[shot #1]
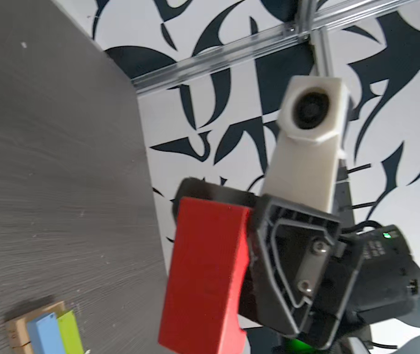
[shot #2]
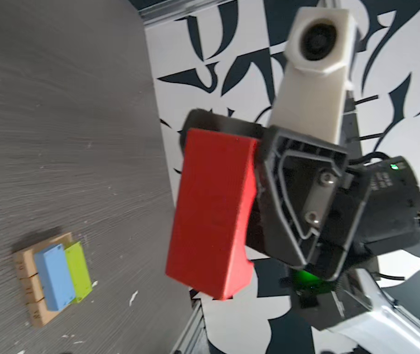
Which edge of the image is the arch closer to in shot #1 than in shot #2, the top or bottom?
bottom

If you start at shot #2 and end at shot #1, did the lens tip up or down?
up

